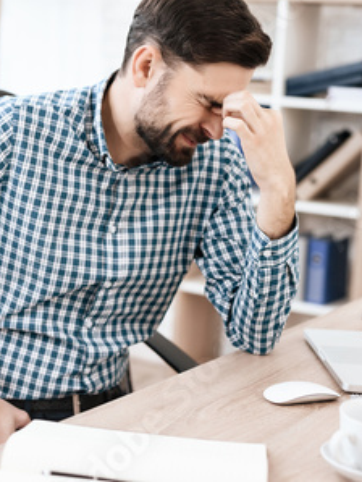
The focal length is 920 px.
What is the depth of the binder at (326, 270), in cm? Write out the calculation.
Edges: (329, 236), (324, 304)
Physical size ≈ 24.7 cm
Apparent size = sqrt((329 - 324)^2 + (304 - 236)^2) = 68 px
Depth = focal length * physical size / apparent size = 920 * 24.7 / 68 = 334.2 cm
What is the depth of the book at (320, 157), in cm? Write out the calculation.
Edges: (295, 175), (349, 129)
Physical size ≈ 25.6 cm
Apparent size = sqrt((349 - 295)^2 + (175 - 129)^2) = 71 px
Depth = focal length * physical size / apparent size = 920 * 25.6 / 71 = 331.7 cm
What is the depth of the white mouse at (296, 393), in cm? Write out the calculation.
Edges: (263, 397), (338, 393)
Physical size ≈ 10.7 cm
Apparent size = sqrt((338 - 263)^2 + (397 - 393)^2) = 75 px
Depth = focal length * physical size / apparent size = 920 * 10.7 / 75 = 131.3 cm
